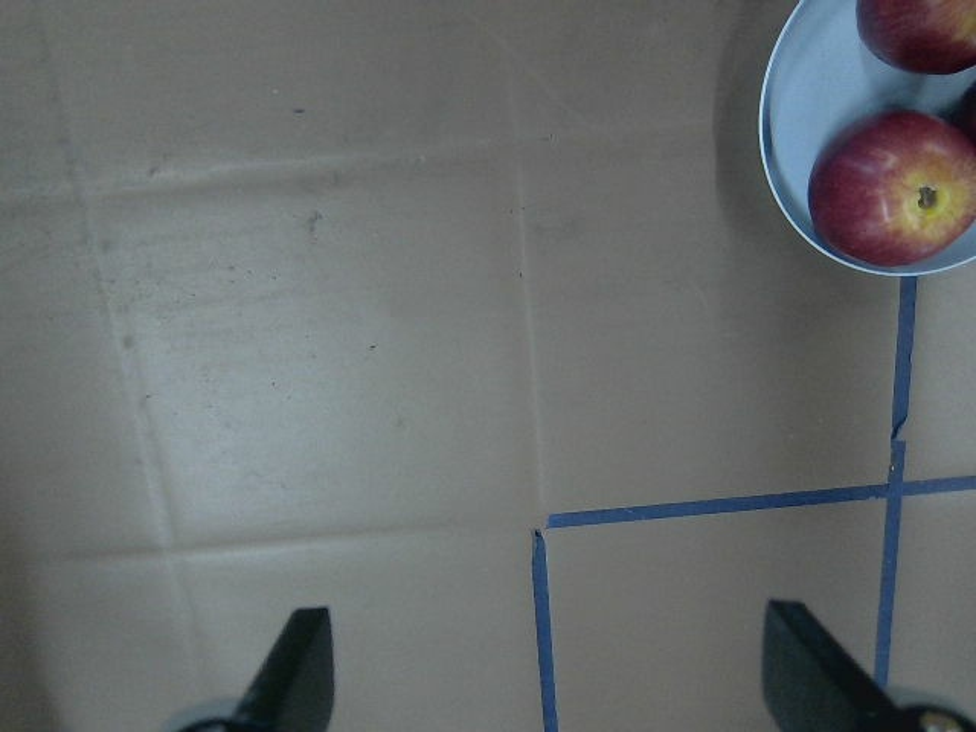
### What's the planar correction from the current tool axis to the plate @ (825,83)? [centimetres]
17.4 cm right, then 19.4 cm up

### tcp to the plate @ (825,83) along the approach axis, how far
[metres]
0.250 m

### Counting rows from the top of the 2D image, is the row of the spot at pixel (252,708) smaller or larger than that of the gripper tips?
larger

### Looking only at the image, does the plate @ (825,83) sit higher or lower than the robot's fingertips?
higher

